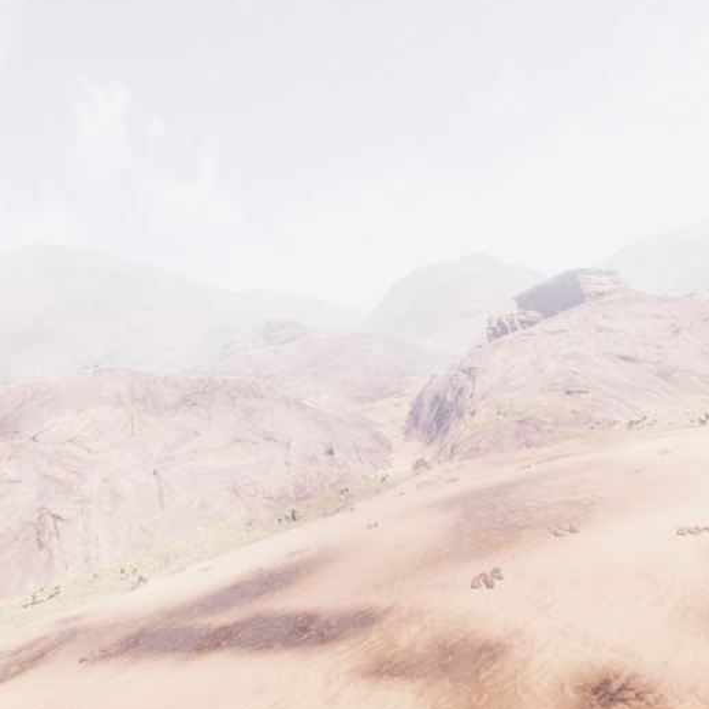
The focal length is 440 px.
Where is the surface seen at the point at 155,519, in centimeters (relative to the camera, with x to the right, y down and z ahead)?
(-986, 817, 2234)

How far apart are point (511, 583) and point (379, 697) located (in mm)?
3235

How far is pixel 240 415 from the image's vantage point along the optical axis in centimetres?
2929

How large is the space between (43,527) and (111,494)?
2.98m

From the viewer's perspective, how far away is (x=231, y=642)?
8392 millimetres

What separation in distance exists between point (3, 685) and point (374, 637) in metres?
8.30

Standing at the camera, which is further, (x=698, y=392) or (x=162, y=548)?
(x=698, y=392)

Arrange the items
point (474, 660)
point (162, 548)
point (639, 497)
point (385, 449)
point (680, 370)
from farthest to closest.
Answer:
point (385, 449) → point (680, 370) → point (162, 548) → point (639, 497) → point (474, 660)

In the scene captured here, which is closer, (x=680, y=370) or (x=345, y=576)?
(x=345, y=576)

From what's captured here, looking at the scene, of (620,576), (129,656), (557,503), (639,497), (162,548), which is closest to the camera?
(620,576)

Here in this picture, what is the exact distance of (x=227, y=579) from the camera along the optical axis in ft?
43.5

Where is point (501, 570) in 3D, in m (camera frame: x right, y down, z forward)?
(2.75, 4.01, 8.32)

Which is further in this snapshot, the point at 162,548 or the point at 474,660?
the point at 162,548

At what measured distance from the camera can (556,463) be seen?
58.9 ft

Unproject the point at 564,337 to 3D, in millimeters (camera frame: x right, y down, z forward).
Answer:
(14990, -1216, 30940)

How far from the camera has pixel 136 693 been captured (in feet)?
24.0

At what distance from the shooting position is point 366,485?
27.2m

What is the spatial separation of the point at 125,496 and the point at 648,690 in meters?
24.0

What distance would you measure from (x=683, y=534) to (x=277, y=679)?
6.97m

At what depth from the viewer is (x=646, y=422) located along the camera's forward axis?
22.3 metres

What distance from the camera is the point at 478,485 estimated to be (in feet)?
58.2

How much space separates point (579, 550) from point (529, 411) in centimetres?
1763

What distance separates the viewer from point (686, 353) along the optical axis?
2642 cm
